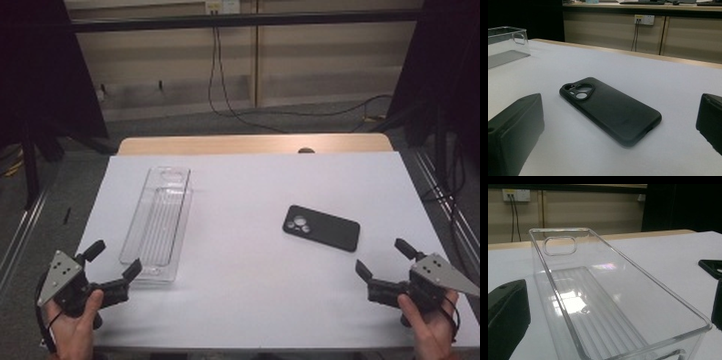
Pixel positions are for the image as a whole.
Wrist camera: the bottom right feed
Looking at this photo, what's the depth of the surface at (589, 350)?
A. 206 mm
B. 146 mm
A
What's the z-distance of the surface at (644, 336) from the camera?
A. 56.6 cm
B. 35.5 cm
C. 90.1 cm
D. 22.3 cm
D
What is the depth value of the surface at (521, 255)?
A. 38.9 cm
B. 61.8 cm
A
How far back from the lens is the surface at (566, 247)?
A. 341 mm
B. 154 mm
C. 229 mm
A
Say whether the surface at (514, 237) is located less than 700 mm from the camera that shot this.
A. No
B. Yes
A
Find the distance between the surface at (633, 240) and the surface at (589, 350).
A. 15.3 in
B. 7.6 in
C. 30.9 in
A
